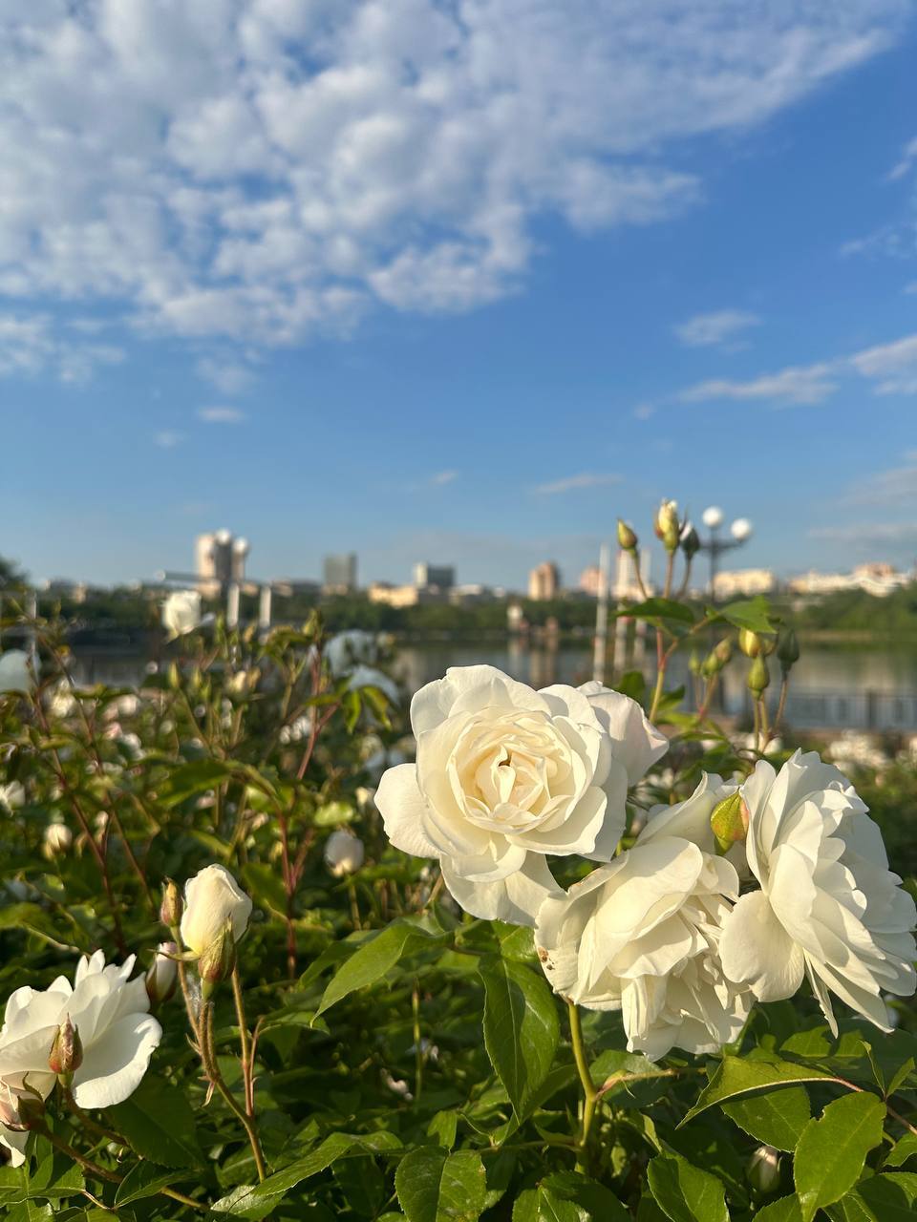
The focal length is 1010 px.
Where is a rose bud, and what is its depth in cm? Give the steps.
Pixel: (213, 908)
Edges: (197, 955), (226, 869)
Size in pixels = √((226 - 197)² + (955 - 869)²) = 91 px
Real size ≈ 3.0 cm
Depth = focal length · real size / size in pixels = 1010 · 3.0 / 91 = 33.3 cm
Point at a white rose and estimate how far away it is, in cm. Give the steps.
Pixel: (512, 784)
Edges: (395, 845), (645, 718)
Size in pixels = √((645 - 395)² + (845 - 718)²) = 280 px
Real size ≈ 8.1 cm
Depth = focal length · real size / size in pixels = 1010 · 8.1 / 280 = 29.2 cm
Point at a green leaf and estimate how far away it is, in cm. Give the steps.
Pixel: (519, 1029)
Edges: (511, 962), (527, 1113)
Size in pixels = √((527 - 511)² + (1113 - 962)²) = 152 px
Real size ≈ 4.6 cm
Depth = focal length · real size / size in pixels = 1010 · 4.6 / 152 = 30.6 cm
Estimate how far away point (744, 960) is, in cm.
27.3
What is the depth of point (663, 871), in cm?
28.2
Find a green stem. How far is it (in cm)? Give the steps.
Pixel: (585, 1083)
Edges: (571, 1000), (585, 1169)
Size in pixels = √((585 - 571)² + (1169 - 1000)²) = 170 px
Real size ≈ 5.5 cm
Depth = focal length · real size / size in pixels = 1010 · 5.5 / 170 = 32.7 cm
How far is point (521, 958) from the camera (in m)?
0.329
